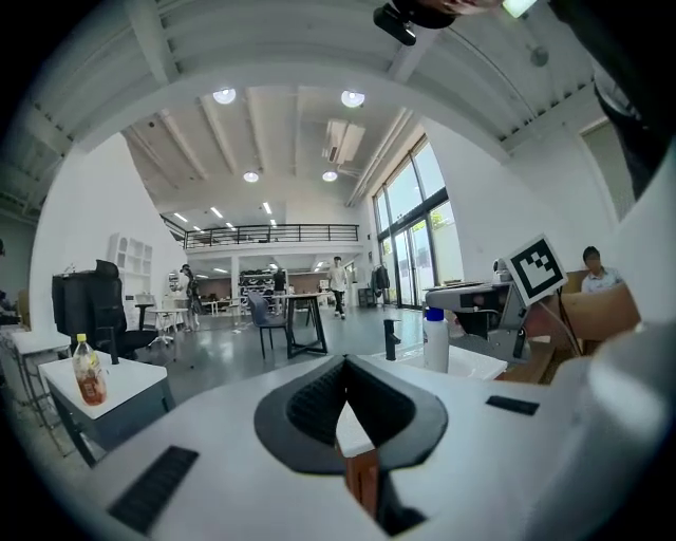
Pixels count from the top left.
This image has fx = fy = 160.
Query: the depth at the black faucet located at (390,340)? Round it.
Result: 0.6 m
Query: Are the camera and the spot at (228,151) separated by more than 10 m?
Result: No
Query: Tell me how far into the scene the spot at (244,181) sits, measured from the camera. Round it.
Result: 5.8 m
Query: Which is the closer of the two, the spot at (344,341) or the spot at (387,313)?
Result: The spot at (344,341)
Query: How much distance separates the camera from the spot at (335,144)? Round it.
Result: 3.7 m
